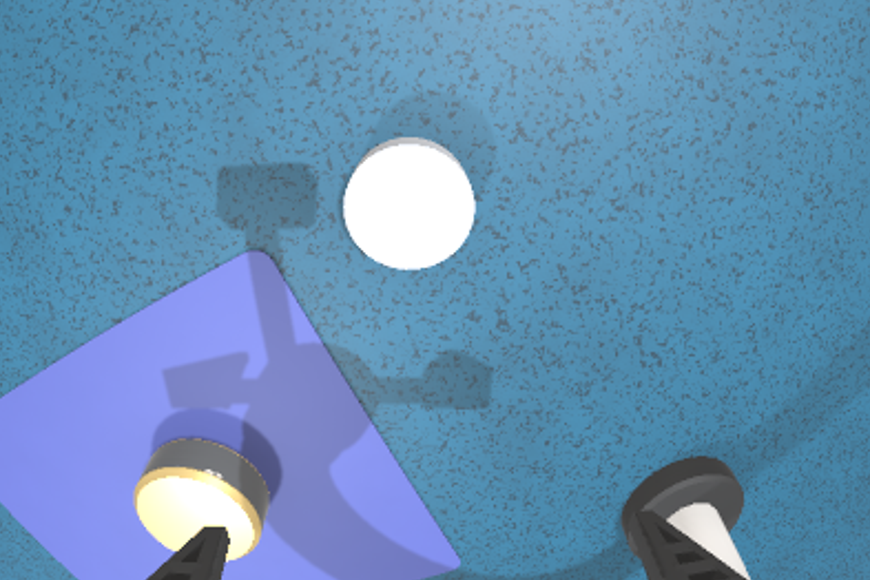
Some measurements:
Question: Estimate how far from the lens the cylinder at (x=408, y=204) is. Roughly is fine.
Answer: 23 centimetres

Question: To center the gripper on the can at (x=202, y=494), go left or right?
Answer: left

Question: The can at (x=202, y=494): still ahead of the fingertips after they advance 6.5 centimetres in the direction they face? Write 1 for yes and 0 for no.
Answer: 1

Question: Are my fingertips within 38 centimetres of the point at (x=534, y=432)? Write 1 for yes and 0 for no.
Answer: 1

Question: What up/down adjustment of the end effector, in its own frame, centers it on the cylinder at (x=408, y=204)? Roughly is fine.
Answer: 4 centimetres up

